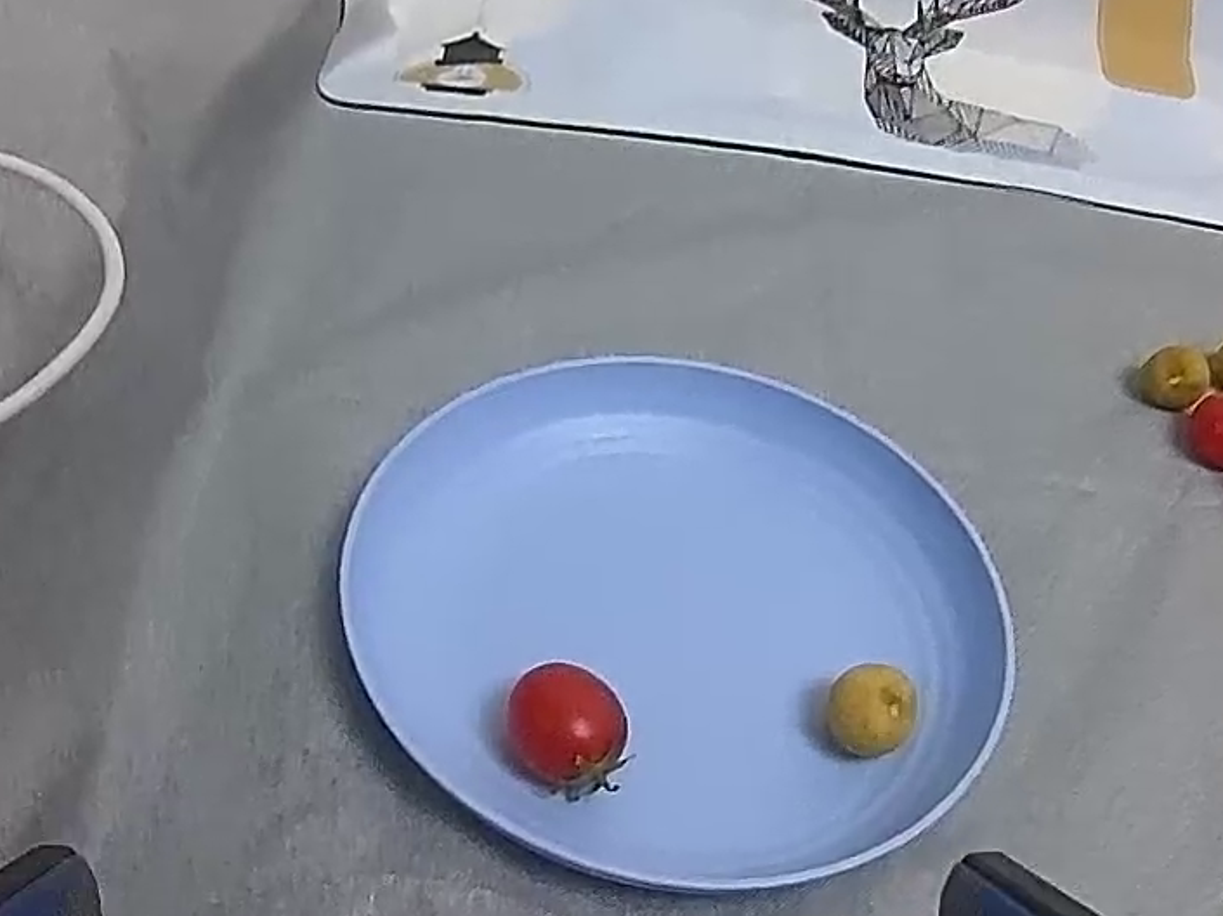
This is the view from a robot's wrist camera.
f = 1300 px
Q: Getting the blue plate seen at <672, 503> to the small yellow-green fruit seen at <871, 706> means moving it which way on screen, right or left? Return JSON.
A: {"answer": "right"}
Q: Which way must the red tomato seen at <568, 720> move to reach the small yellow-green fruit seen at <871, 706>, left or right? Return JSON.
A: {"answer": "right"}
Q: Is the red tomato seen at <568, 720> over 2 cm across? Return JSON.
A: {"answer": true}
Q: With the small yellow-green fruit seen at <871, 706> as the fixed target, is the blue plate seen at <672, 503> moved down or up in the image? Return JSON.
A: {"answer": "down"}
Q: vertically in the picture, does the blue plate seen at <672, 503> go down or up to reach the red tomato seen at <568, 720>? Return JSON.
A: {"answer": "down"}
